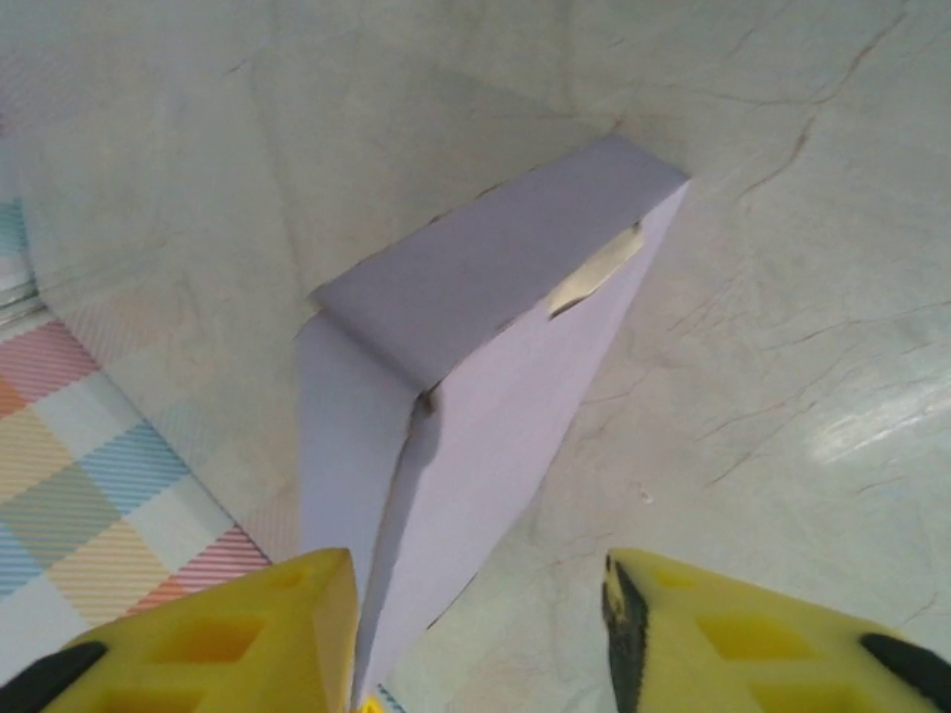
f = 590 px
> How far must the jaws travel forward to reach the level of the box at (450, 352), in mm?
28 millimeters
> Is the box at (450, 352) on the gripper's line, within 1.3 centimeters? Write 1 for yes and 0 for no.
0
